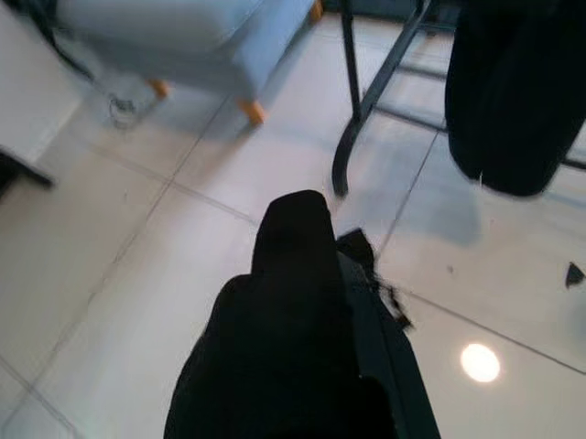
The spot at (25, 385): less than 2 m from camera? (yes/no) Yes
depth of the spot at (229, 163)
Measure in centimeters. Approximately 96.0 cm.
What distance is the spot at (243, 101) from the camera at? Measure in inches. 35.9 in from the camera.
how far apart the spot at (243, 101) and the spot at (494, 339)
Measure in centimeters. roughly 72.7 cm
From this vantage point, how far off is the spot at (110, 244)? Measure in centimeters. The depth is 95.4 cm.
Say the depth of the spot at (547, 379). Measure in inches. The camera is 22.8 in from the spot at (547, 379).
